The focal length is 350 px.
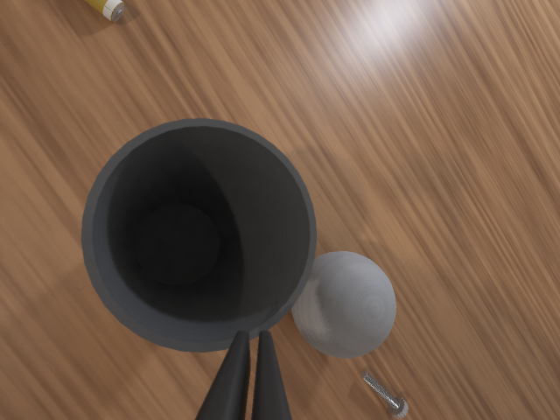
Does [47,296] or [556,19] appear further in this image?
[556,19]

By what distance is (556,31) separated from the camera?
0.43 m

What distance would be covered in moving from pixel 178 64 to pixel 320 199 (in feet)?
0.46

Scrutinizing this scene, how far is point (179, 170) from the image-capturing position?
164 millimetres

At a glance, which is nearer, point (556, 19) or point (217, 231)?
point (217, 231)

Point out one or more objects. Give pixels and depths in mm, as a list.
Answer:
- cup (199, 234): 225 mm
- ball (346, 305): 193 mm
- bolt (394, 403): 257 mm

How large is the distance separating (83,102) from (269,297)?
0.561 feet

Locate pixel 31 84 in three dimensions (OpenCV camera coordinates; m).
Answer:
(-0.147, -0.074, 0.204)

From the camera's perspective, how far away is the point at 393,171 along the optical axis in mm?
300

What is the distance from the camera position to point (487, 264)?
32.8 cm

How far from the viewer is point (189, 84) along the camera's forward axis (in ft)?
0.79

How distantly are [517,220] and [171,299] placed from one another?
0.35 metres

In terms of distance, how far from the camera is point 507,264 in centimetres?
33.9

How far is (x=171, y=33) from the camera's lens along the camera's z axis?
24.1 cm

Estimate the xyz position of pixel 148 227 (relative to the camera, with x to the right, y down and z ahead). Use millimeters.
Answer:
(-81, 11, 214)

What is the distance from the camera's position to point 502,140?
0.36m

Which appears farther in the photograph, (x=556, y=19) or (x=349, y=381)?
(x=556, y=19)

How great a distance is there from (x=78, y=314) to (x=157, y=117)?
130mm
